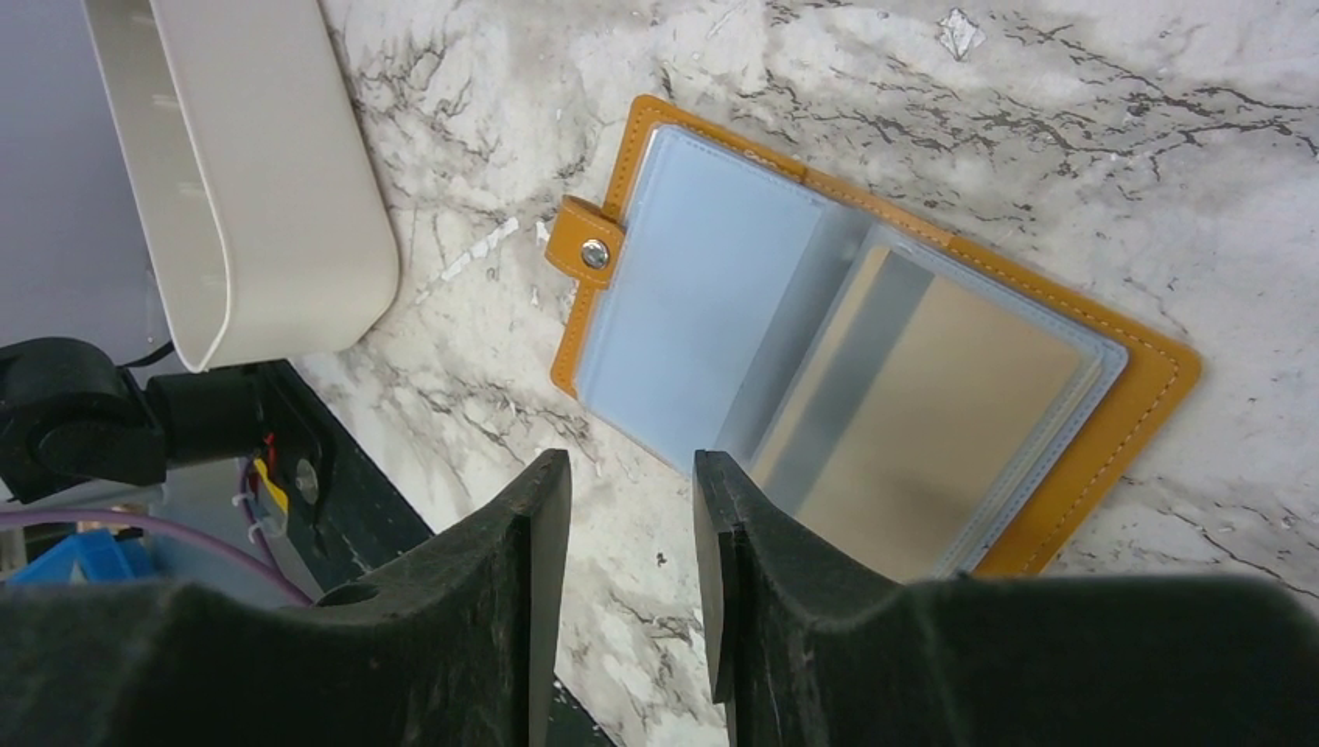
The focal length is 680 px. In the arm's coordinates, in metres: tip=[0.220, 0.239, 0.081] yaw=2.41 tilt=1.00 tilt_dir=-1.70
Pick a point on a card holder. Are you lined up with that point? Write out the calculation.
Card holder: pixel (772, 279)
Going straight down, the gripper lands at: (773, 424)
Gap right in the image ≈ 0.003 m
Gap up in the image ≈ 0.040 m
Image right, in the arm's axes = (cos(yaw), sin(yaw)) = (cos(2.41), sin(2.41)) = (-0.744, 0.668)
Image up, in the arm's axes = (-sin(yaw), cos(yaw)) = (-0.668, -0.744)
Move = gap right × image right + gap up × image up = 0.003 × (-0.744, 0.668) + 0.040 × (-0.668, -0.744) = (-0.029, -0.028) m
New position = tip + move = (0.220, 0.239) + (-0.029, -0.028) = (0.191, 0.211) m
Distance to move = √((-0.029)² + (-0.028)²) = 0.040 m
Lined up (within 0.02 m)? 0.040 ≥ 0.02, so no
